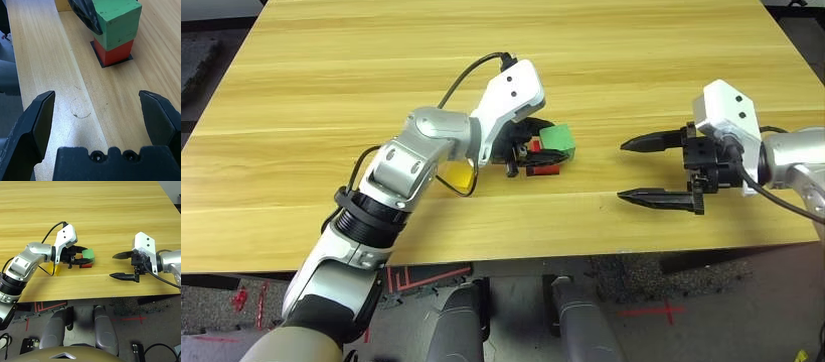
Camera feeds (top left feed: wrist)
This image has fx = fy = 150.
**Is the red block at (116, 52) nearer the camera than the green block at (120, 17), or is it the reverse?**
The closer one is the green block.

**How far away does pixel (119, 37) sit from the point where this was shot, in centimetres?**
17 centimetres or so.

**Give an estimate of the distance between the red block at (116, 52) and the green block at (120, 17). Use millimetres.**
About 56 millimetres, straight-line.

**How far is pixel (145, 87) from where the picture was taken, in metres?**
Estimated at 0.20 metres.

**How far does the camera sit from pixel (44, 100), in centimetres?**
About 10 centimetres from the camera.

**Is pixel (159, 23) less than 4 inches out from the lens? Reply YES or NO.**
NO

